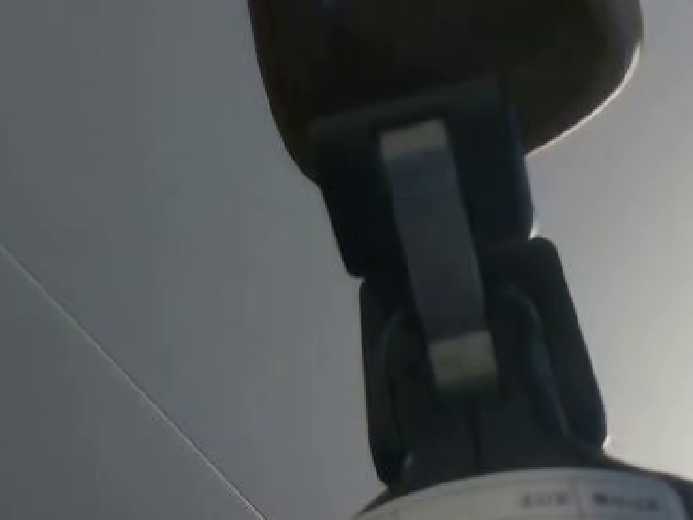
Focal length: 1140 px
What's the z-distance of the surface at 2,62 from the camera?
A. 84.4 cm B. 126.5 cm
B

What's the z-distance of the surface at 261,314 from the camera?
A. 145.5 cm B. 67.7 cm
A

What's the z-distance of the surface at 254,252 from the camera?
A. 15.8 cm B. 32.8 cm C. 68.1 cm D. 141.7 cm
D

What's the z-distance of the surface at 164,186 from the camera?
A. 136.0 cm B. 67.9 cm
A

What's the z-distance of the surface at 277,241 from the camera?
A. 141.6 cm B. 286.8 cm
A

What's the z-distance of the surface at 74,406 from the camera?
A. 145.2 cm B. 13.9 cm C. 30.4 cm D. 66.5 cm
A

